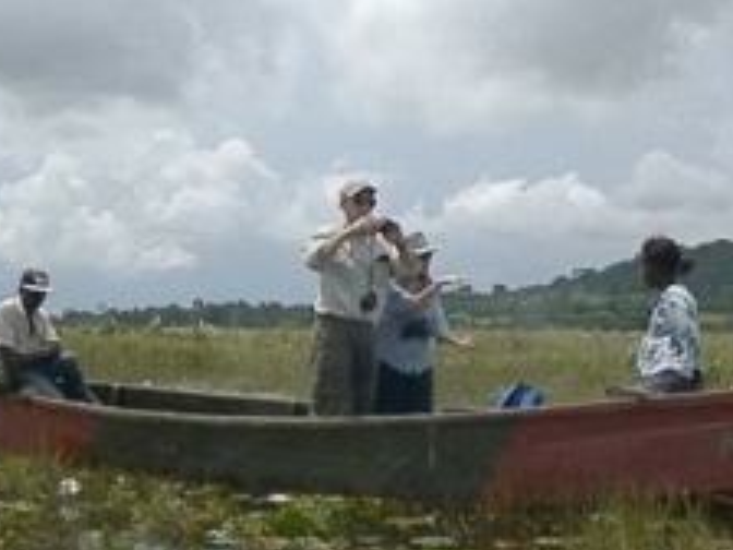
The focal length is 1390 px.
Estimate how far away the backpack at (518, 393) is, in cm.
969.1
